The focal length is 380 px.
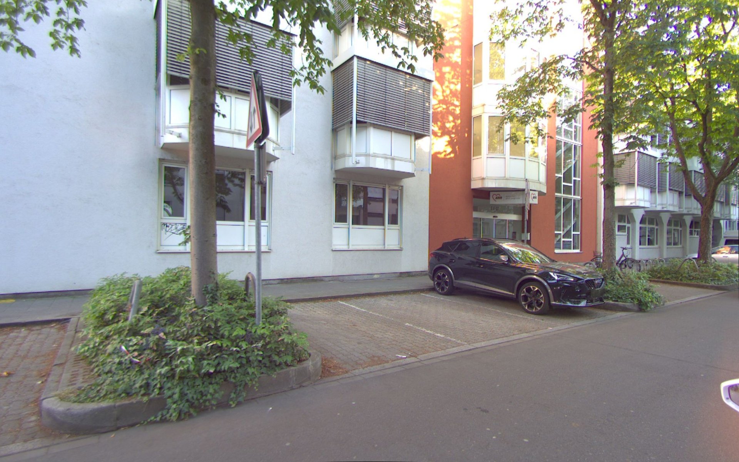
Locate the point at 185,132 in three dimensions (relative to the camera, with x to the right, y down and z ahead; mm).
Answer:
(-1997, -1040, 4052)

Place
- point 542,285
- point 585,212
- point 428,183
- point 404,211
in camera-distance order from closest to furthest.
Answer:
point 542,285, point 404,211, point 428,183, point 585,212

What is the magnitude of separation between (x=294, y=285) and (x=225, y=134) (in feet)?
12.9

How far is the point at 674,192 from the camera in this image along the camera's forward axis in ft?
89.8

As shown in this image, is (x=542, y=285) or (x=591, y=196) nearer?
(x=542, y=285)

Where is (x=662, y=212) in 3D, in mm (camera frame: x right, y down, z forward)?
(20932, -1477, 27318)

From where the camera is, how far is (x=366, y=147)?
36.0 ft

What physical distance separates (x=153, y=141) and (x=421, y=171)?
844cm

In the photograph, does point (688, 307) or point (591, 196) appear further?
point (591, 196)

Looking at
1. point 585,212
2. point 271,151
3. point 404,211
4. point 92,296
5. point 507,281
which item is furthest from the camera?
point 585,212

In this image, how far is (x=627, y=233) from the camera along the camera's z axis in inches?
965

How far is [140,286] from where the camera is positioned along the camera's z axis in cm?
460

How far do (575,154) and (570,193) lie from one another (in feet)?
7.57

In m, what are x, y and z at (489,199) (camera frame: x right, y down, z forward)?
(5.01, -1.40, 16.19)

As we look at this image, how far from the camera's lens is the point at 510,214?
710 inches

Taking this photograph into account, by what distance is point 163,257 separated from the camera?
353 inches

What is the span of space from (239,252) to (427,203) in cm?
725

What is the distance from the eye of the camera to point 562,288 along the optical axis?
25.5 ft

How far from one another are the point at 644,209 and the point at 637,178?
5115 millimetres

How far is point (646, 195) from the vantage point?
24790 mm

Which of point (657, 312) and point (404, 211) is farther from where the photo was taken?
point (404, 211)

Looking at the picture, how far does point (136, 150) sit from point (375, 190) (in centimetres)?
908

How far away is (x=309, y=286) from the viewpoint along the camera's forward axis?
9.76 meters
